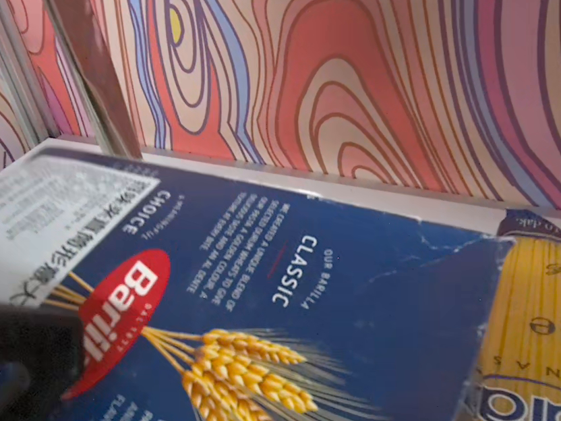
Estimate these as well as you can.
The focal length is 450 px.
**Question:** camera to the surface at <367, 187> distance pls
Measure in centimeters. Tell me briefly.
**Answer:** Looks like 49.8 centimeters.

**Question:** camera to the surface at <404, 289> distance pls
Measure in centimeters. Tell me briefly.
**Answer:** Looks like 13.2 centimeters.

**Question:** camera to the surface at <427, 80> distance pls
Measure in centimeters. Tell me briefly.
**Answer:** Looks like 43.2 centimeters.

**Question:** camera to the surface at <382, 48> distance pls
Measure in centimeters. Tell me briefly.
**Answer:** Looks like 43.4 centimeters.

